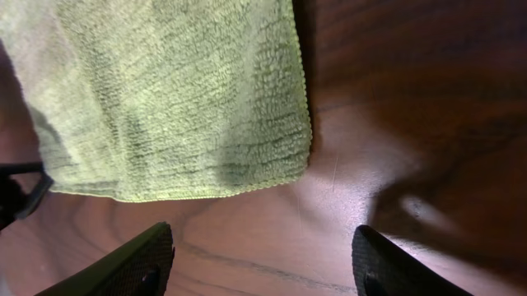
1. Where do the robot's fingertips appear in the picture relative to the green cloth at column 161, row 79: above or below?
below
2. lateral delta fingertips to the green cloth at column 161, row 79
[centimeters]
left 5.0
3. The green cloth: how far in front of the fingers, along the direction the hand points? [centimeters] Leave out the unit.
6.4
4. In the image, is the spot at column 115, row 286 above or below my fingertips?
below
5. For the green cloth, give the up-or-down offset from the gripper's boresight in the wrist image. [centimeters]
up 4.6
